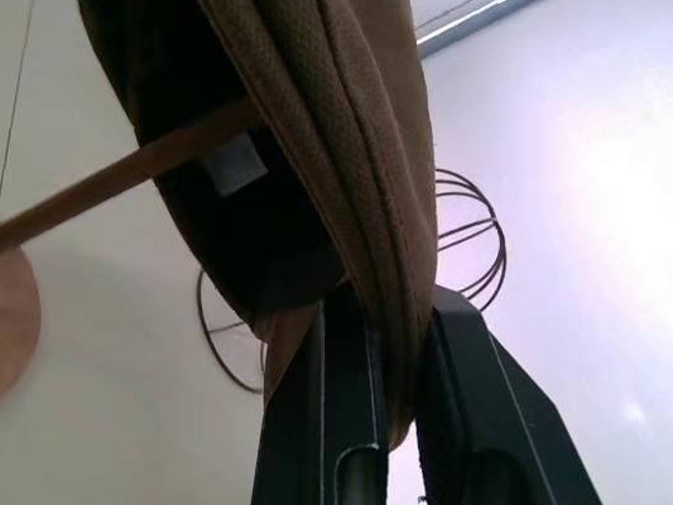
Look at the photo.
The surface at (626, 261) has a depth from the camera of sixty-seven centimetres.
The surface at (5, 107) has a depth from the camera of thirty-eight centimetres.
The surface at (585, 385) has a depth from the camera of sixty-two centimetres.
